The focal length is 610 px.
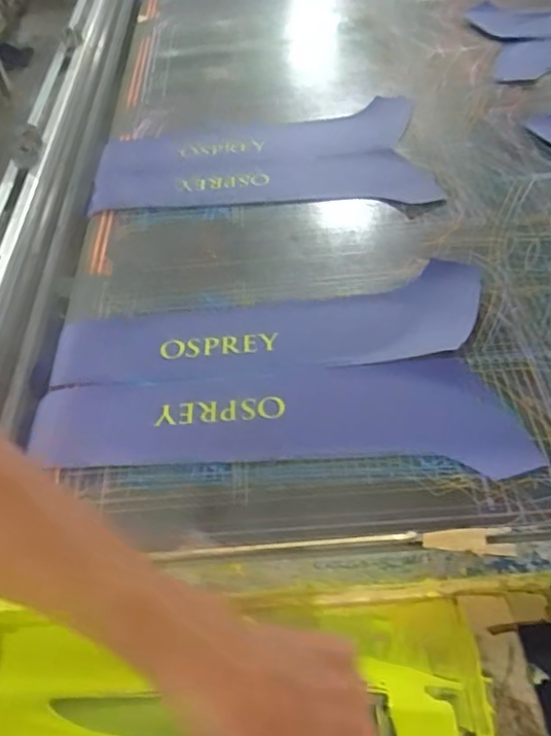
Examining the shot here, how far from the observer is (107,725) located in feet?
1.420

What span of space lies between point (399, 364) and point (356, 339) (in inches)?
2.16

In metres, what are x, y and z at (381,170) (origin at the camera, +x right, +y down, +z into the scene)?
(0.143, -0.266, 0.823)

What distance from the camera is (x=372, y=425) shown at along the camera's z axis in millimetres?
576

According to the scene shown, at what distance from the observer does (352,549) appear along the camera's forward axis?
476 millimetres

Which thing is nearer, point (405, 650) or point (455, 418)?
point (405, 650)

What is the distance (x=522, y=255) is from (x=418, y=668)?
1.535 ft

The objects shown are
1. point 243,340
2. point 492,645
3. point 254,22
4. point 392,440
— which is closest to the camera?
point 492,645

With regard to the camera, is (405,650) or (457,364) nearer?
(405,650)

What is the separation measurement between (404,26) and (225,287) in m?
0.689

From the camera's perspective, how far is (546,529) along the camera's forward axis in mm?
475

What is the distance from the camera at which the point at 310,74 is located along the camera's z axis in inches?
40.54

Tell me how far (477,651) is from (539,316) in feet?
1.148

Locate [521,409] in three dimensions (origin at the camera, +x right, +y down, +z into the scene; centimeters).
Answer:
(23.0, 3.8, 57.0)

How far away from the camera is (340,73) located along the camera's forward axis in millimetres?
1012

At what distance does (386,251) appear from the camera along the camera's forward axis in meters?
0.724

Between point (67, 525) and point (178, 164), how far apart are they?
676mm

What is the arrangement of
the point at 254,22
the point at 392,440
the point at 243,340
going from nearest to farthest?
1. the point at 392,440
2. the point at 243,340
3. the point at 254,22

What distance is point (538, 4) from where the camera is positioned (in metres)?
1.077

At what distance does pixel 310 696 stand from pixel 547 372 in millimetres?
412

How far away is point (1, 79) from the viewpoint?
243.7 cm

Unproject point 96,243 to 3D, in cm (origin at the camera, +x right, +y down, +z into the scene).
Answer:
(-23.1, -16.0, 78.4)

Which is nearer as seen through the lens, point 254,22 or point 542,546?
point 542,546
